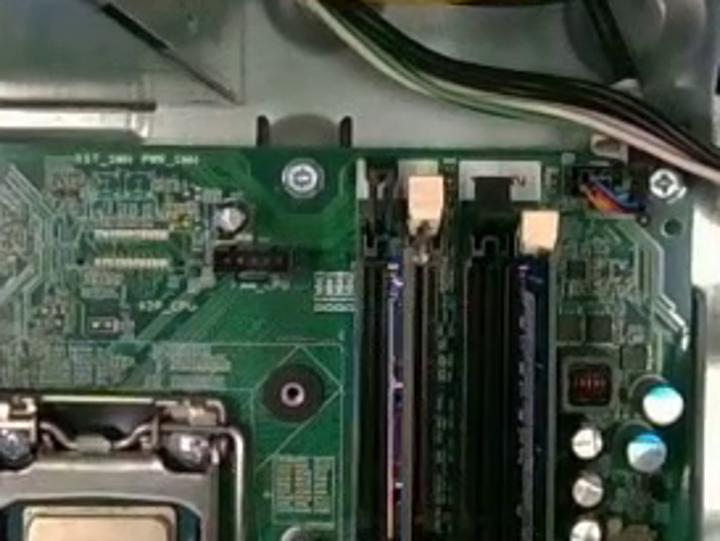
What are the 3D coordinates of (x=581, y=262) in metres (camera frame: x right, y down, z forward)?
(0.044, -0.002, 0.210)

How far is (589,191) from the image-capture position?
208 millimetres

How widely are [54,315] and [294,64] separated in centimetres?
7.1

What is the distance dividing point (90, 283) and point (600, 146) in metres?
0.105

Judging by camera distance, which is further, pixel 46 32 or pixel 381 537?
pixel 381 537

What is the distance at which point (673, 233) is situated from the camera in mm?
211

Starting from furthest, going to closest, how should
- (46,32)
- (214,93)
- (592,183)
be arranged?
(592,183)
(214,93)
(46,32)

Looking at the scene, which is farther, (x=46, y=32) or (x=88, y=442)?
(x=88, y=442)

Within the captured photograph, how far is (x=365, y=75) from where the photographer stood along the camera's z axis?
21.5 centimetres

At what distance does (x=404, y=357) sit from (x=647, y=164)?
61 millimetres

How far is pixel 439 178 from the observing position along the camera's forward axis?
19.7 cm

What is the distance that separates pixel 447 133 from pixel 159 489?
3.59 inches

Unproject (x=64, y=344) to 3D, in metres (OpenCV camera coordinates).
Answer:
(-0.059, 0.015, 0.211)

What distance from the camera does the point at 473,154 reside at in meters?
0.210

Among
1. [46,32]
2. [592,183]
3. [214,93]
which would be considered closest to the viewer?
[46,32]

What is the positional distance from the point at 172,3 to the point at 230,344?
0.094 metres

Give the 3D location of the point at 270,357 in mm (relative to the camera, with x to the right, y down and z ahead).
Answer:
(-18, 17, 212)

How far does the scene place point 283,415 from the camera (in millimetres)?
212

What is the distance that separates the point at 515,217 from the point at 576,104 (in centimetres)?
2.7

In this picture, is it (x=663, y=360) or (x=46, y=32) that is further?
(x=663, y=360)

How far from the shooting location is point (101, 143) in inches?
8.22

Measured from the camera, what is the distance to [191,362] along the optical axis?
0.211 m

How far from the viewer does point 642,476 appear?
209 millimetres
